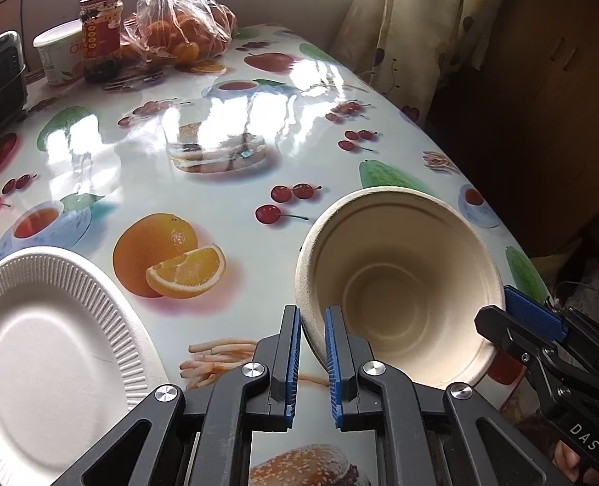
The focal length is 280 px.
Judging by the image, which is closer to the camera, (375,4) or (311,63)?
(311,63)

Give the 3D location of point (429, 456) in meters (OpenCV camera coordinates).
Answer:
(0.028, 0.048, 0.044)

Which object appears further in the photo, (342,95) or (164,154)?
(342,95)

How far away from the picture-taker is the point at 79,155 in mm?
206

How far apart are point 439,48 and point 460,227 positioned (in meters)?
0.519

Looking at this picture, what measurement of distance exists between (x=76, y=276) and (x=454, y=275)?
24.1 centimetres

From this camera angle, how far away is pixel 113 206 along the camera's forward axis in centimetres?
18.9

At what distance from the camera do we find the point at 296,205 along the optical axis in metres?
0.234

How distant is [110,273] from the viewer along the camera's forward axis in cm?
16.2

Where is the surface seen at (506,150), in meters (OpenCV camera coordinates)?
(0.690, -0.312, 0.718)

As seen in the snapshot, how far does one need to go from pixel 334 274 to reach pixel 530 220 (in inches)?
36.76

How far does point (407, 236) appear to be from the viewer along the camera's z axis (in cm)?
18.1

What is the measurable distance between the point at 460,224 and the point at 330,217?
9.0cm

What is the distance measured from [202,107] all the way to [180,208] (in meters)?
0.153

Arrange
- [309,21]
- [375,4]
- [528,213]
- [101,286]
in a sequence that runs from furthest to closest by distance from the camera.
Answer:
[528,213]
[309,21]
[375,4]
[101,286]

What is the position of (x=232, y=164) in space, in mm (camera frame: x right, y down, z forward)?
(-61, -71, 243)

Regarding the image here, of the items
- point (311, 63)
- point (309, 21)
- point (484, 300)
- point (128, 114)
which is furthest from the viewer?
point (309, 21)

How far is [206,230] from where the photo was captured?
0.200 m

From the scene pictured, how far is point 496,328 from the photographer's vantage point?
12.5cm

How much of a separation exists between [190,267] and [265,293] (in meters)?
0.054

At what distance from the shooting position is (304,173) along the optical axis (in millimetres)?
259

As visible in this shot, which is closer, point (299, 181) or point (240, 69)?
point (299, 181)

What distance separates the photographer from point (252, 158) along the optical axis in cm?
25.4
